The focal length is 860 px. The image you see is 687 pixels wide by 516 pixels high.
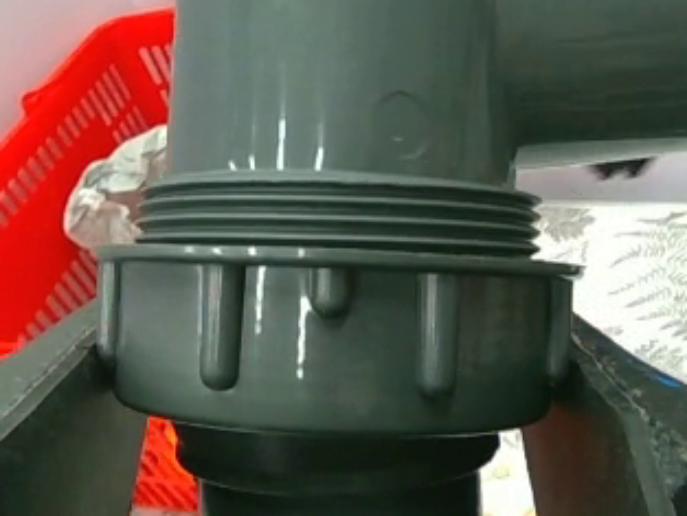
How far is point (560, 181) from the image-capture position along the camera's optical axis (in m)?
0.858

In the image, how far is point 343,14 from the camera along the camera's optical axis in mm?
99

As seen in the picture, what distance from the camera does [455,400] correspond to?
9.6cm

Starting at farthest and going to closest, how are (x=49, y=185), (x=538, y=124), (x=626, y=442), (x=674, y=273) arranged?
(x=49, y=185), (x=674, y=273), (x=538, y=124), (x=626, y=442)

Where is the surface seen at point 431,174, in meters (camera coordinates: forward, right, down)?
(0.101, 0.010, -0.010)

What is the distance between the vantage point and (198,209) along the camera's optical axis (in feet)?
0.334

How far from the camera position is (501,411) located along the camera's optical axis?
3.94 inches

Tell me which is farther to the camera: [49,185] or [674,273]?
[49,185]

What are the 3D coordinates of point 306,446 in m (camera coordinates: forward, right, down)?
(0.100, -0.004, 0.021)

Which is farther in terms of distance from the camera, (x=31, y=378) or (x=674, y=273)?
(x=674, y=273)

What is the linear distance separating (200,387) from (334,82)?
0.124 feet

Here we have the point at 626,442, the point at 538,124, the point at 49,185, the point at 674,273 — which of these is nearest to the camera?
the point at 626,442

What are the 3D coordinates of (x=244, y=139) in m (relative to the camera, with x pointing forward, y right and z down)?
(0.102, -0.012, -0.014)

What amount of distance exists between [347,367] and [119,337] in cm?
3.3

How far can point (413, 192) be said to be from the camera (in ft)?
0.319

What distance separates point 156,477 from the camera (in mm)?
646

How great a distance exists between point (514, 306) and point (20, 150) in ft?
2.408

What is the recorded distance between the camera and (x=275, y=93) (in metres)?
0.101

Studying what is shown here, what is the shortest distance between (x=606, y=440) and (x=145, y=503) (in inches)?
25.39

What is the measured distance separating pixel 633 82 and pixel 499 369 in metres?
0.043

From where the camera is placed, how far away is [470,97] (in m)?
0.104

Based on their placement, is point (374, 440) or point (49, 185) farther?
point (49, 185)

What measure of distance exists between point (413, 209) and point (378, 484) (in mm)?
33
